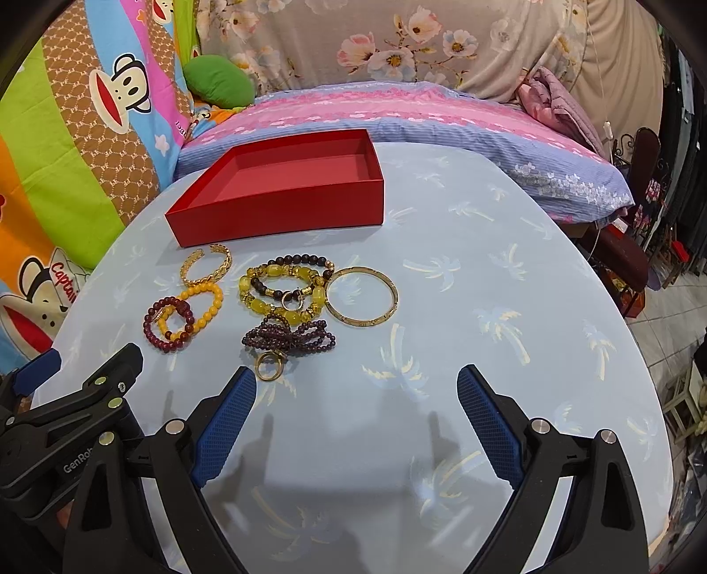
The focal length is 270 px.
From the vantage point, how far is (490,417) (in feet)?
0.266

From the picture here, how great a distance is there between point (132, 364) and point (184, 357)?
0.235ft

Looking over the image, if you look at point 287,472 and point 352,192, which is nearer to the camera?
point 287,472

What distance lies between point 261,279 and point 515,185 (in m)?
0.391

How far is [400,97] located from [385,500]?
110.9 centimetres

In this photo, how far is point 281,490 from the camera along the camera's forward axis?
12.1cm

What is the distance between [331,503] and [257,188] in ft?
1.285

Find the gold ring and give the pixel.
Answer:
[267, 365]

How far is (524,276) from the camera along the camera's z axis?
0.718ft

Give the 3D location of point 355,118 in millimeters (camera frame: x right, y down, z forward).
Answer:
(2, -414, 536)

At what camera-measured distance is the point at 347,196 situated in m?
0.252

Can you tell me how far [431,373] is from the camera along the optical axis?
16.7cm

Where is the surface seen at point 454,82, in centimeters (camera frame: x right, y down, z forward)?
(47.5, -103.0, 95.1)

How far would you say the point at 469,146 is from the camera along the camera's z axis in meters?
0.495

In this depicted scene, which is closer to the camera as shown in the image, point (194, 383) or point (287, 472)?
point (287, 472)

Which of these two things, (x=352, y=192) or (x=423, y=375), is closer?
(x=423, y=375)

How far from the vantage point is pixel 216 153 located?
20.23 inches

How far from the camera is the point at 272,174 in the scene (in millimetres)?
399
